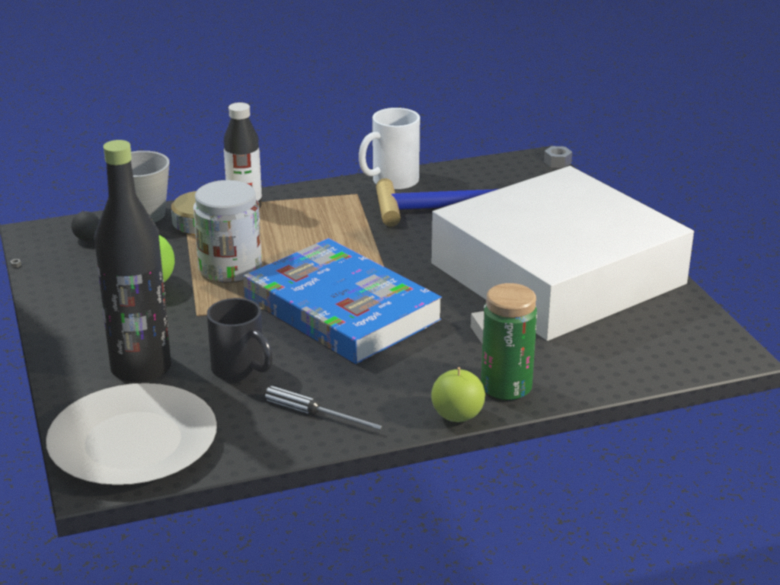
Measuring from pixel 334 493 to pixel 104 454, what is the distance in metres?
1.095

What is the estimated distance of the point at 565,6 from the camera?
5.030m

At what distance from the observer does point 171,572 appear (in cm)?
241.3

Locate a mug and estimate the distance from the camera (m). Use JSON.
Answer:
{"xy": [237, 340], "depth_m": 1.650}

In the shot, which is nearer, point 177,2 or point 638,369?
point 638,369

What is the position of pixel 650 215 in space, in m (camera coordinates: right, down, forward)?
(0.359, -0.106, 1.880)

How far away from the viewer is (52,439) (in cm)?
155.2

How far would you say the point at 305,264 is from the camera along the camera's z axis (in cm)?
185.6

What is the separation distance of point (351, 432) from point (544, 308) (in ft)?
1.052

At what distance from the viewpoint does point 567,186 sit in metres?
1.959

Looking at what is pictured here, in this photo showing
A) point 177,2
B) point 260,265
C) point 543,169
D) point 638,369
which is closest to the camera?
point 638,369

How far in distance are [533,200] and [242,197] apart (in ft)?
1.342

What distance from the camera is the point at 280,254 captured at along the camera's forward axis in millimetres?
1953

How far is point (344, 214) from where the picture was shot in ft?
6.757

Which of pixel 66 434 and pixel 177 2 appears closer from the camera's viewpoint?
pixel 66 434

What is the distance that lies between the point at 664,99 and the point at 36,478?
2.448 metres

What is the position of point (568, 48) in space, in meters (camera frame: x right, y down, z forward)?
(0.610, -0.834, 4.657)

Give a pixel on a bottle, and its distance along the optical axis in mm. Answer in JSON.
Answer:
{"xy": [130, 276], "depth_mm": 1602}

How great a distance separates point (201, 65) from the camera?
4.509 metres
